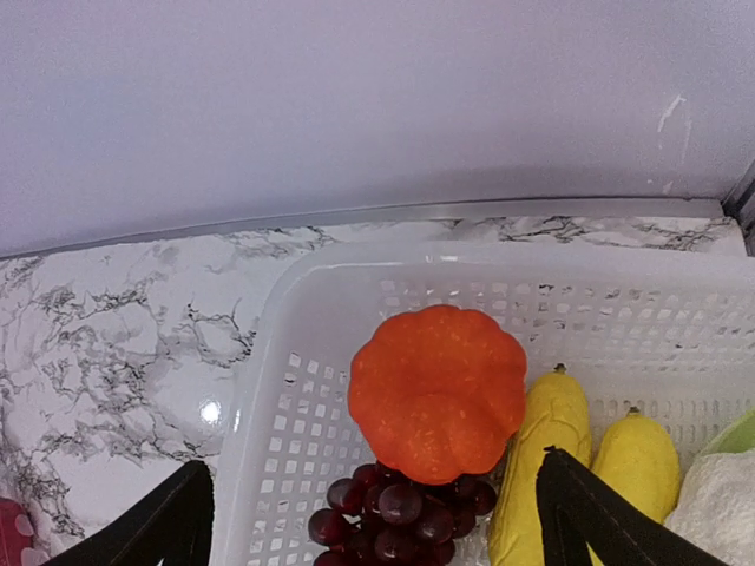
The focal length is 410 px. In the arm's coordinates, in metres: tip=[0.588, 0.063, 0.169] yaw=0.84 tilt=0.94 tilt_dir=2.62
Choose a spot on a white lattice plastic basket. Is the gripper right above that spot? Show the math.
White lattice plastic basket: pixel (651, 327)
Spot straight below the gripper: (413, 478)
Gap right in the picture ≈ 0.120 m
Gap up in the picture ≈ 0.056 m
Picture right, in the arm's axes = (cos(yaw), sin(yaw)) = (cos(0.84), sin(0.84)) = (0.667, 0.745)
Picture up, in the arm's axes = (-sin(yaw), cos(yaw)) = (-0.745, 0.667)
Move = gap right * picture right + gap up * picture up = 0.120 * (0.667, 0.745) + 0.056 * (-0.745, 0.667) = (0.038, 0.127) m
Goal = tip + move = (0.588, 0.063) + (0.038, 0.127) = (0.626, 0.190) m
Length of the move = sqrt(0.038^2 + 0.127^2) = 0.133 m
Lined up (within 0.02 m)? 0.133 >= 0.02, so no
